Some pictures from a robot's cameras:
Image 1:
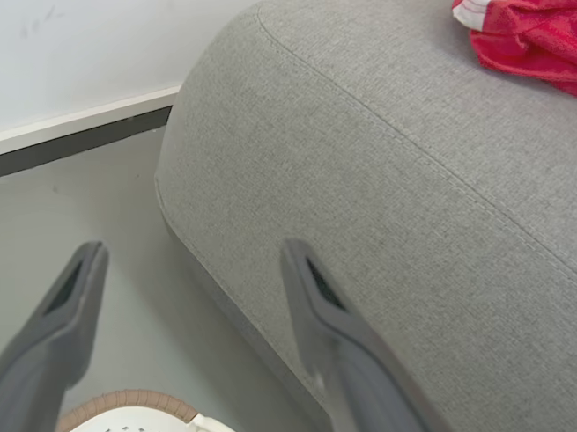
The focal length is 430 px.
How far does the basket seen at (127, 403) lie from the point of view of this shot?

~28.3 centimeters

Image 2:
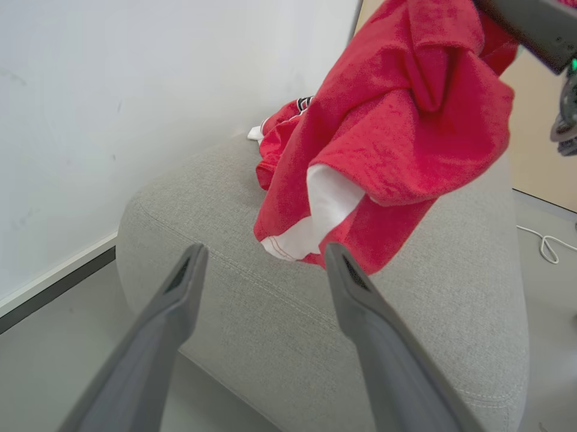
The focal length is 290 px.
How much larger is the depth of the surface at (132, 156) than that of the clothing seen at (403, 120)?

~47.8 centimeters

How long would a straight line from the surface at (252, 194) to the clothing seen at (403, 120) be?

~27.8 centimeters

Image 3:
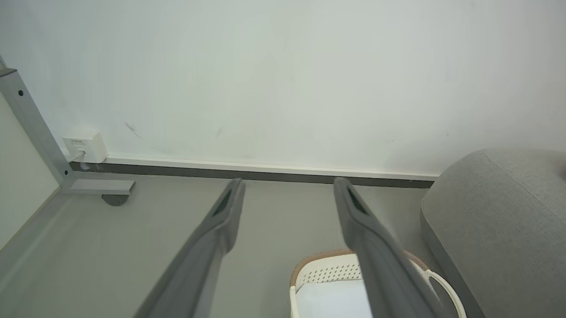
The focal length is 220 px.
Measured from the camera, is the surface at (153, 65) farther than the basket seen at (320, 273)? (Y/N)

Y

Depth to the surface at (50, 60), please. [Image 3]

~55.0 centimeters

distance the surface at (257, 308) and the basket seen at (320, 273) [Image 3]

~16.7 centimeters

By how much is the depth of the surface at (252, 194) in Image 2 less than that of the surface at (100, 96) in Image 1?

16.6 centimeters

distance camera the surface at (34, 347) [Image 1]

~6.8 centimeters

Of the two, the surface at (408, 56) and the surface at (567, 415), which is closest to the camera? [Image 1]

The surface at (567, 415)

